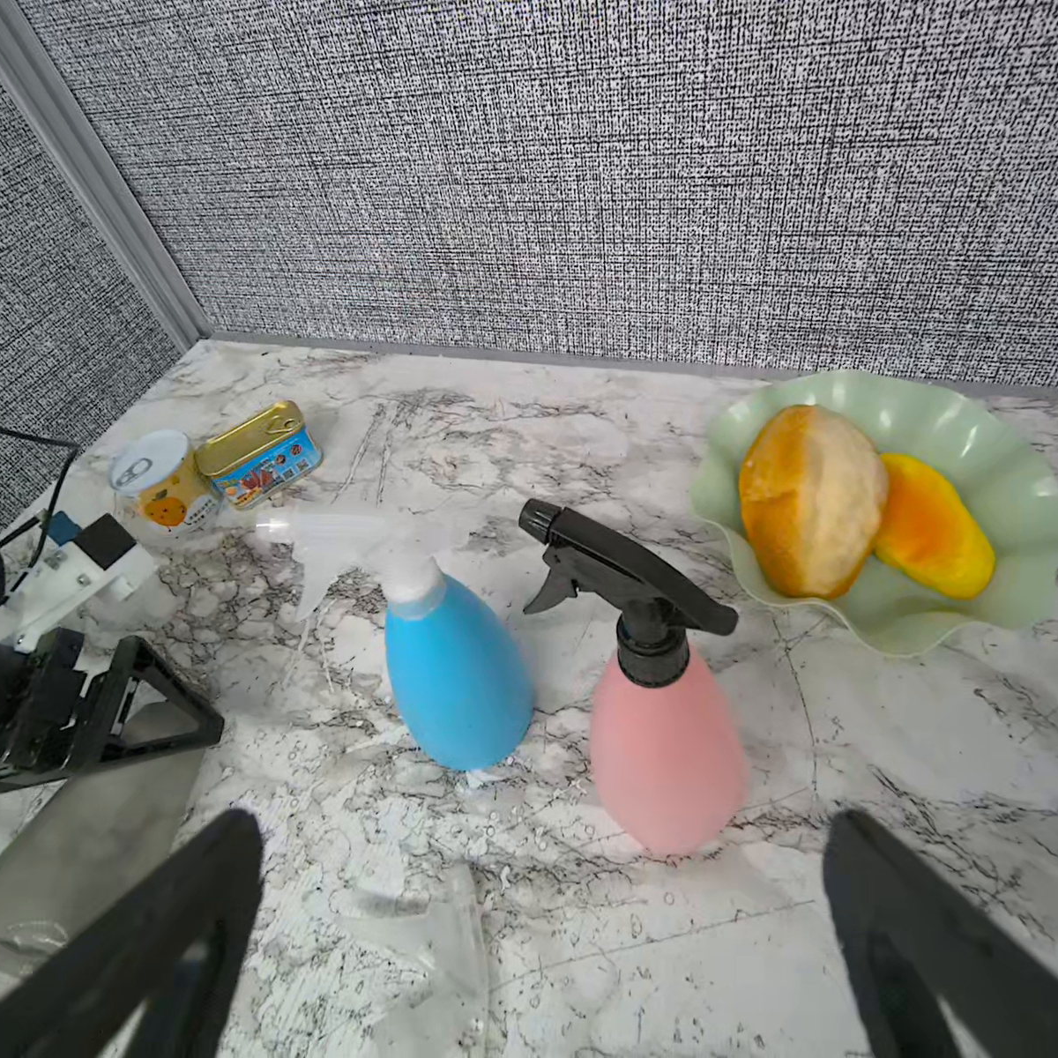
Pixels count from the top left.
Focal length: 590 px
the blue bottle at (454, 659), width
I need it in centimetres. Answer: 7.1 cm, roughly.
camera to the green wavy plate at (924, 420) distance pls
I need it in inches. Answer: Around 17.6 in.
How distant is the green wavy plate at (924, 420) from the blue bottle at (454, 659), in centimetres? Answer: 38.4 cm or so.
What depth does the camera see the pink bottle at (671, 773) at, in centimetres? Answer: 28.5 cm, roughly.
